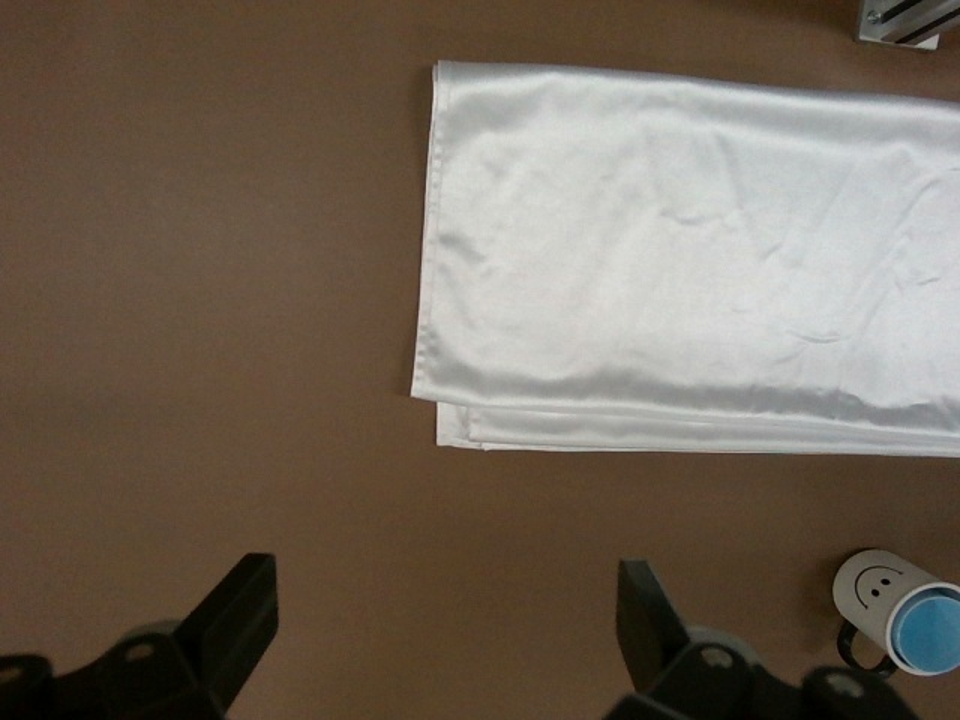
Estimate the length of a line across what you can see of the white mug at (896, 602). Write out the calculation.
True span ~ 11.1 cm
Endpoints: (896, 555), (896, 668)
Span in the image = 668 - 555 = 113 px
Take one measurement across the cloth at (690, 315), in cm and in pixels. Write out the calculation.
True span ~ 35.9 cm
Endpoints: (684, 451), (702, 79)
Span in the image = sqrt((702 - 684)**2 + (451 - 79)**2) = 372 px
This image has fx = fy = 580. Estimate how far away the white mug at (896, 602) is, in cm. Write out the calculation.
Distance from the camera = focal length * true span / span in the image = 580 * 11.1 / 113 = 57.0 cm
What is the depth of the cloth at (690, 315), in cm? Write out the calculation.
Distance from the camera = focal length * true span / span in the image = 580 * 35.9 / 372 = 56.0 cm
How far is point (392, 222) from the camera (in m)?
0.545
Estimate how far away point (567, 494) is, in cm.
59.1
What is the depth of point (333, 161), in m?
0.534
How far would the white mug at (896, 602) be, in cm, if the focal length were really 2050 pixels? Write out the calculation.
Distance from the camera = focal length * true span / span in the image = 2050 * 11.1 / 113 = 201.4 cm
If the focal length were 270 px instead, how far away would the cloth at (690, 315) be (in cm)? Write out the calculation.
Distance from the camera = focal length * true span / span in the image = 270 * 35.9 / 372 = 26.1 cm
